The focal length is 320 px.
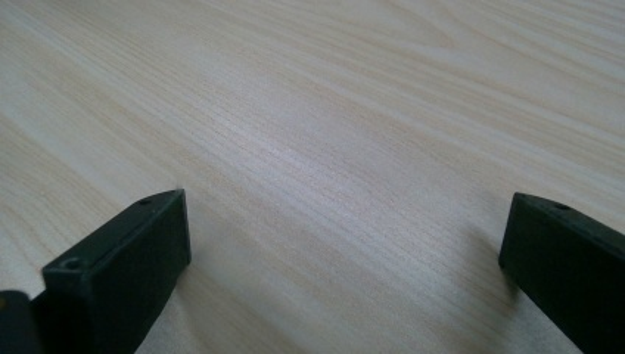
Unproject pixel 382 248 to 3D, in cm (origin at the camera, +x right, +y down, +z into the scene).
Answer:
(2.2, 2.2, 10.0)

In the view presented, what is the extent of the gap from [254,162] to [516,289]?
9.2 centimetres

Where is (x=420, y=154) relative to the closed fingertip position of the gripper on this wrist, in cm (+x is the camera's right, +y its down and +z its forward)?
(3.0, -1.7, 0.2)

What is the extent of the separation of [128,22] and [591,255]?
0.595 ft

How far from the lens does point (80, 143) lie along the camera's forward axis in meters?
0.118

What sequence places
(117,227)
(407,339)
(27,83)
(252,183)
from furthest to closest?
(27,83) → (252,183) → (407,339) → (117,227)

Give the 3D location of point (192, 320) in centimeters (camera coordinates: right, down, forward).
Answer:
(-3.4, 4.1, 9.2)

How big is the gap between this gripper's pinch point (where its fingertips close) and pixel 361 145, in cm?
2.2

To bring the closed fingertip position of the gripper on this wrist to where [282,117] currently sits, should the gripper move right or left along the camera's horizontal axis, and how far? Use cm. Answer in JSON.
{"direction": "left", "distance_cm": 2.0}

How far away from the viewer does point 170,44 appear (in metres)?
0.138

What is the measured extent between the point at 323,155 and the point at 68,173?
0.091m

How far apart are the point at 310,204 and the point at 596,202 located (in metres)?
0.095

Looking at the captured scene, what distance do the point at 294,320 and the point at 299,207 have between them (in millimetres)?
35

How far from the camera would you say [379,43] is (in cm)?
13.7

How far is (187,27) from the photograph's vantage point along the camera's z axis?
0.469 feet

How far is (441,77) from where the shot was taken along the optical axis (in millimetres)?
129

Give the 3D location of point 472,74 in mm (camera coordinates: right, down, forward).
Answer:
(66, -42, 130)

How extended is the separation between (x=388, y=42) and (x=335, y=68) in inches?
1.09

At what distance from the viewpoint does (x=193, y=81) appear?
0.425 feet

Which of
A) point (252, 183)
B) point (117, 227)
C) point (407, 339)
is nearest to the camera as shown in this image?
point (117, 227)

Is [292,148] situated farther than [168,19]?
No

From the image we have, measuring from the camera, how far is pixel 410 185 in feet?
0.359

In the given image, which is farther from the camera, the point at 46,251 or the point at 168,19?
the point at 168,19

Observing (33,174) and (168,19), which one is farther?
(168,19)

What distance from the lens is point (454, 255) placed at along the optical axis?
0.326 ft

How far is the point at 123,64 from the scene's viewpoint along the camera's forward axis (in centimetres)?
13.4

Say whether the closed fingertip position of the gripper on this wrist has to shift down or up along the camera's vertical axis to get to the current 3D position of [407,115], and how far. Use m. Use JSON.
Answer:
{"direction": "up", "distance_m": 0.032}
